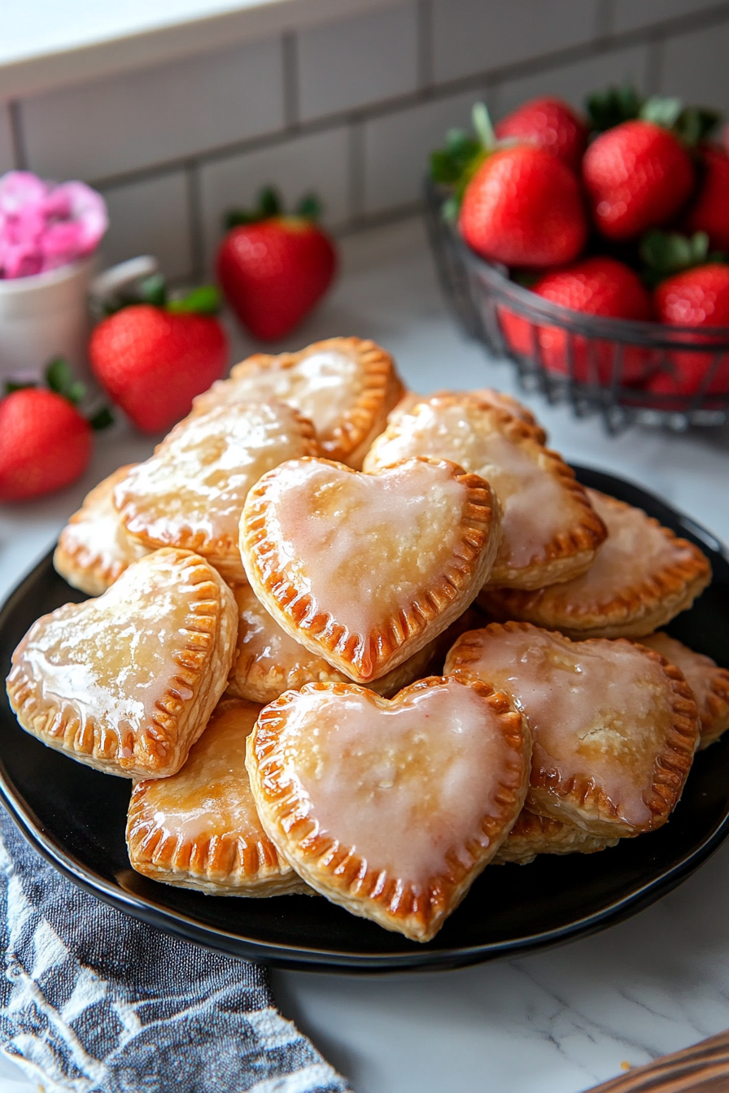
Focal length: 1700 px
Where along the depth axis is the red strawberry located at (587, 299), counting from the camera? 59.0 cm
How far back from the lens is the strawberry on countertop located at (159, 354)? 60.2 cm
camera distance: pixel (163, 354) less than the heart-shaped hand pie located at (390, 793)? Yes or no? no
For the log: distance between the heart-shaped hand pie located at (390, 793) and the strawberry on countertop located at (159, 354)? 23.0 cm
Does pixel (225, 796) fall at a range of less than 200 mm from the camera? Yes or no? no
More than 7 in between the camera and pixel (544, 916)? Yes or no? yes
